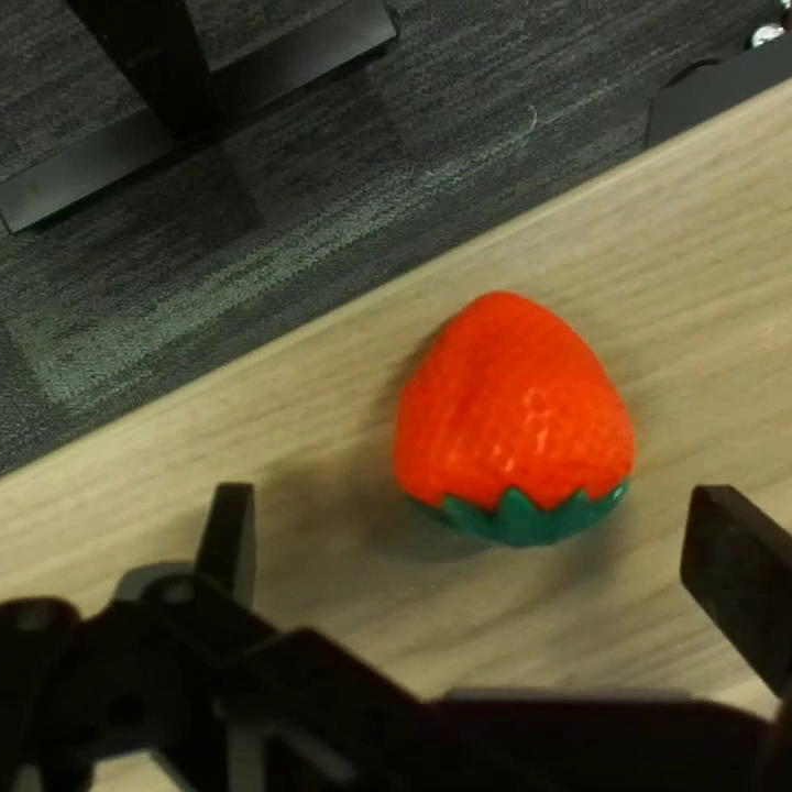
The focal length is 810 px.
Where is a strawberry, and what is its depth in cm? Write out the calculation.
Pixel: (515, 436)
Edges: (422, 359), (612, 506)
Apparent size = √((612 - 422)² + (506 - 359)²) = 240 px
Physical size ≈ 4.7 cm
Depth = focal length · physical size / apparent size = 810 · 4.7 / 240 = 15.9 cm
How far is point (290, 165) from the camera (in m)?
1.21
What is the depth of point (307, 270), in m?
1.24
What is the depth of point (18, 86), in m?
1.18
